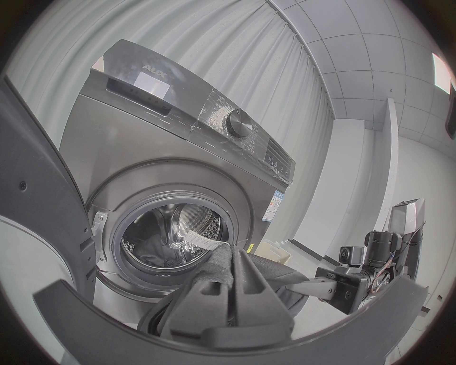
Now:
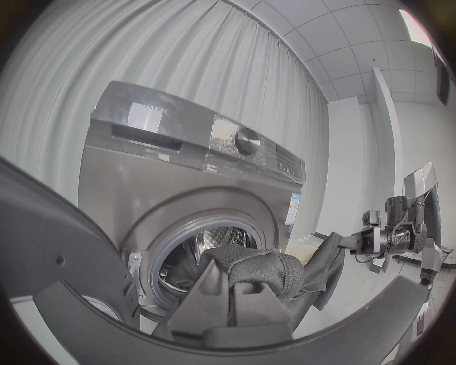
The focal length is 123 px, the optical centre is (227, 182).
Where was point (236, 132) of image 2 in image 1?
[229, 112]
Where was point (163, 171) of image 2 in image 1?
[146, 132]
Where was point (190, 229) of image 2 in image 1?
[162, 198]
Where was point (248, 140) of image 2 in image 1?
[240, 122]
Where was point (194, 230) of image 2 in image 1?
[166, 200]
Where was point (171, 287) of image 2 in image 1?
[135, 259]
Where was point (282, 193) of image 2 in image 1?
[266, 187]
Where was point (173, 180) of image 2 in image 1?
[155, 143]
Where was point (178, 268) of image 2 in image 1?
[147, 242]
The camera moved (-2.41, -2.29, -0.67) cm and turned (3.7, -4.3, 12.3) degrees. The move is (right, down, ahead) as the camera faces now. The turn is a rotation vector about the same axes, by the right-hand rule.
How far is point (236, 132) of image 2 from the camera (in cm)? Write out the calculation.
Match in image 1: (229, 112)
Lens distortion: too large to triangulate
Estimated depth ≈ 24.7 cm
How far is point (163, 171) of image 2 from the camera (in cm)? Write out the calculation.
Match in image 1: (146, 132)
Lens distortion: too large to triangulate
Estimated depth ≈ 18.9 cm
